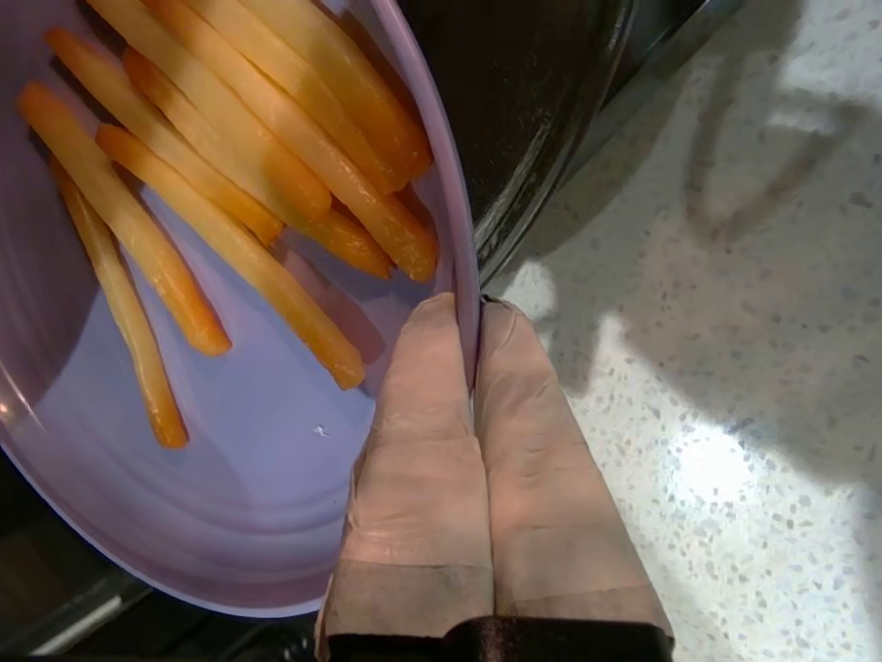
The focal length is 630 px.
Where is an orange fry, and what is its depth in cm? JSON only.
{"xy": [54, 123], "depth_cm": 16.2}
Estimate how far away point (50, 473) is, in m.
0.19
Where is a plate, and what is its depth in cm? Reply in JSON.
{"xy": [213, 514], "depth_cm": 18.0}
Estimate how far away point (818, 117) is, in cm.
15.8
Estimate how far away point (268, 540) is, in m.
0.17
